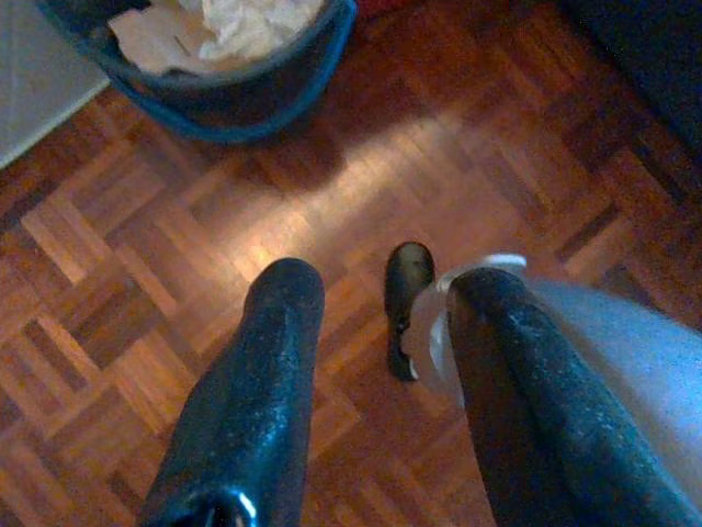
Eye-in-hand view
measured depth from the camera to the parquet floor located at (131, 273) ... 64.3cm
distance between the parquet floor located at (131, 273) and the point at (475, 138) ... 54.3cm
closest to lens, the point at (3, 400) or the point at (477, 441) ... the point at (477, 441)
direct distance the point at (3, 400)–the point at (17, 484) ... 12.3cm
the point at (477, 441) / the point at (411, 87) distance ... 64.0cm
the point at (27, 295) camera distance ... 63.9cm
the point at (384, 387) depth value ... 64.0cm
